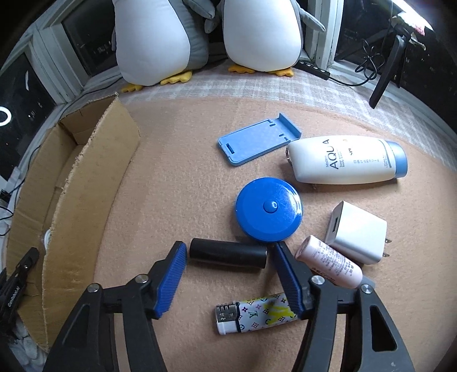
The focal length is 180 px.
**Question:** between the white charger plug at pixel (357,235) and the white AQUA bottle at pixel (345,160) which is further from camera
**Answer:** white AQUA bottle

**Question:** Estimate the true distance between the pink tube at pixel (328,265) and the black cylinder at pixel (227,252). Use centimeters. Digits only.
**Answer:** 7

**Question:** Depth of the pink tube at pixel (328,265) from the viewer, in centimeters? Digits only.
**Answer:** 10

